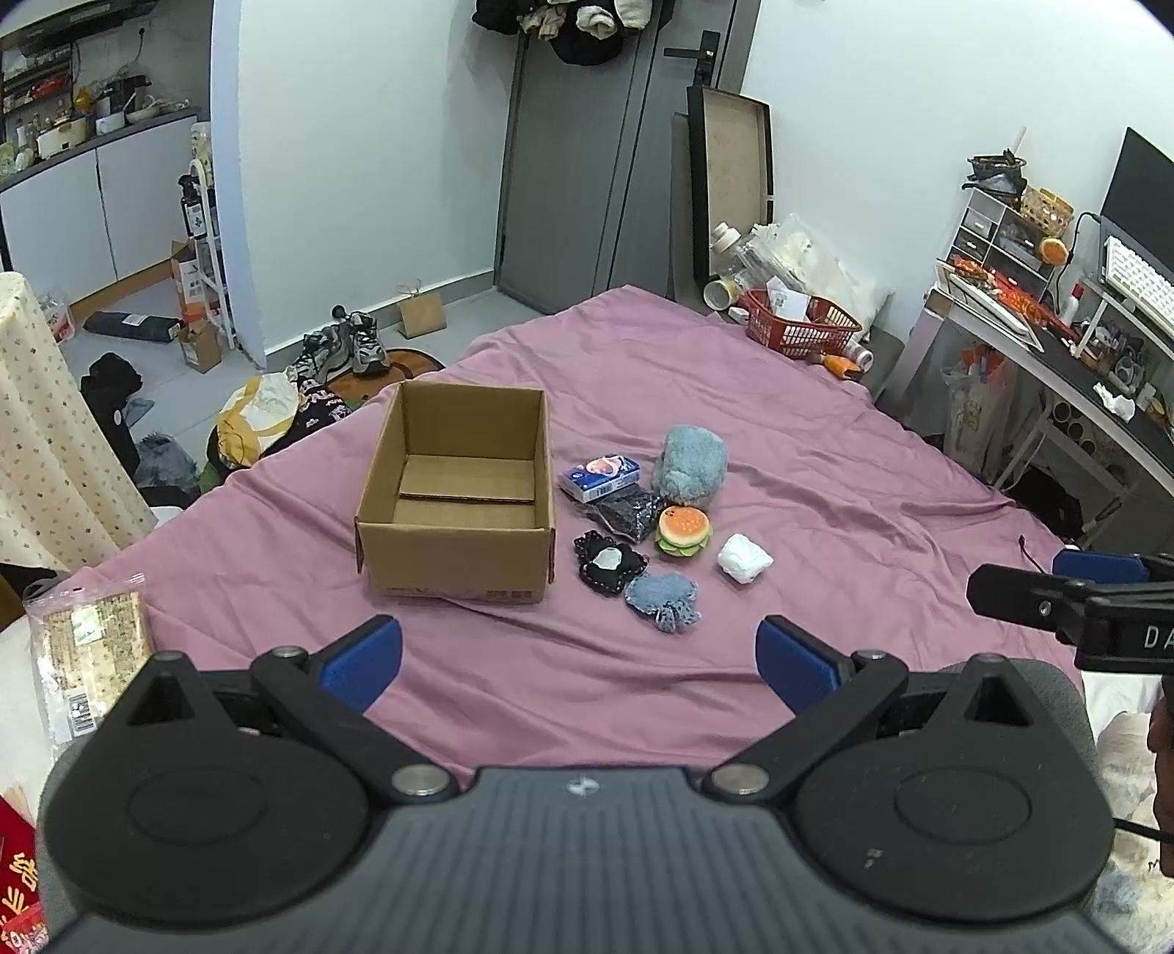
Q1. Give me the depth of the cardboard box at pixel column 486, row 494.
A1. 0.528 m

Q2. What's the spatial distance between the red basket at pixel column 829, row 326 and the cardboard box at pixel column 486, row 494?
A2. 0.644 m

Q3. closest to cam between the fluffy light-blue plush at pixel column 690, row 465 and the red basket?
A3. the fluffy light-blue plush

Q4. How much jaw opening does the fluffy light-blue plush at pixel column 690, row 465 require?
A4. 0.066 m

